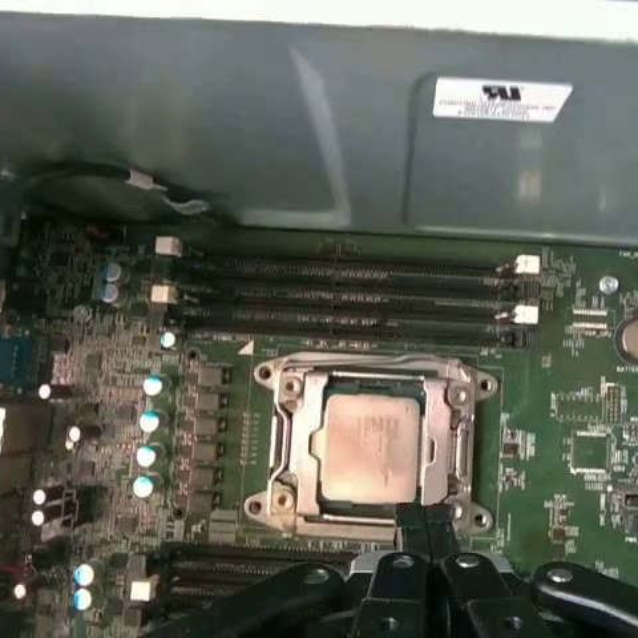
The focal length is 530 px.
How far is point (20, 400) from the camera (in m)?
0.21
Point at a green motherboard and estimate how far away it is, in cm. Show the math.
Position in the image: (581, 465)
Edges: (344, 234), (344, 568)
Span in the image = 568 − 234 = 334 px
Real span ≈ 13.9 cm
Depth = focal length × real span ÷ span in the image = 530 × 13.9 ÷ 334 = 22.1 cm
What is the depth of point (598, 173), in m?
0.16
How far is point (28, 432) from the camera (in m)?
0.21
